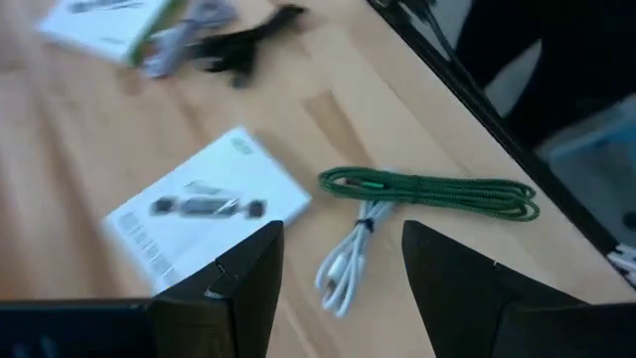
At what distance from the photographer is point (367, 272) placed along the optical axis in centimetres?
22.7

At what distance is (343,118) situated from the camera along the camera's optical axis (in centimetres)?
27.5

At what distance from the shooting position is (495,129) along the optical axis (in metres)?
0.281

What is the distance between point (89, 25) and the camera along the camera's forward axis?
11.03 inches

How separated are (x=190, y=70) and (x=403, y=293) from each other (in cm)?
25.4

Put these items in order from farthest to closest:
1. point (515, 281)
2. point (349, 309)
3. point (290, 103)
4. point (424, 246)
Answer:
point (290, 103) > point (349, 309) > point (424, 246) > point (515, 281)

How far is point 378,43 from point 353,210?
0.173 meters

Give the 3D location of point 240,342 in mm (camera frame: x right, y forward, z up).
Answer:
(-15, 61, -31)

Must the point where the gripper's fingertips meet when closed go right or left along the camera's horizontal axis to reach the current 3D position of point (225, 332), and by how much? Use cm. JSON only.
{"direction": "left", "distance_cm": 2.6}

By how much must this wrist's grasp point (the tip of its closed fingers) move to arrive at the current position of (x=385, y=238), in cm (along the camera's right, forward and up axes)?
(3.8, 12.8, -2.2)

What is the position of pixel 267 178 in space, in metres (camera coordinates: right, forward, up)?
(-0.038, 0.235, 0.002)

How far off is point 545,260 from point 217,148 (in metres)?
0.262

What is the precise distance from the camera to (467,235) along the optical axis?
9.60 inches

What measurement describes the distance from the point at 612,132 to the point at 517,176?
111 millimetres

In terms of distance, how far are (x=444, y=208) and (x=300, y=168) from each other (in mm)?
117

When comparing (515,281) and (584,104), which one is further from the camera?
(584,104)

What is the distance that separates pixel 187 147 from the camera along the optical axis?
0.253 m

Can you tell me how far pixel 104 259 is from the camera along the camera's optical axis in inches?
8.49

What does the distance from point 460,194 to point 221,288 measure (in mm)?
216

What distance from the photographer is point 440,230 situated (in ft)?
0.800

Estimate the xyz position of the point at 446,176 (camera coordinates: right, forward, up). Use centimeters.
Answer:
(10.2, 26.0, 0.4)

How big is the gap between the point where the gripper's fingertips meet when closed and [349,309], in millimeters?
126

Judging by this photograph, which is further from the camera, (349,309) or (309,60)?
(309,60)

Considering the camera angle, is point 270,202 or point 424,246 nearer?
point 424,246

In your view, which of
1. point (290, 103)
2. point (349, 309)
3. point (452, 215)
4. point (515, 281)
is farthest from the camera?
point (290, 103)

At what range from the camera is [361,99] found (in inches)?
11.17

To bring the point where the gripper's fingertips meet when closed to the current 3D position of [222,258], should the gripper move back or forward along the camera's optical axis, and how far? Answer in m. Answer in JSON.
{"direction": "back", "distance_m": 0.034}
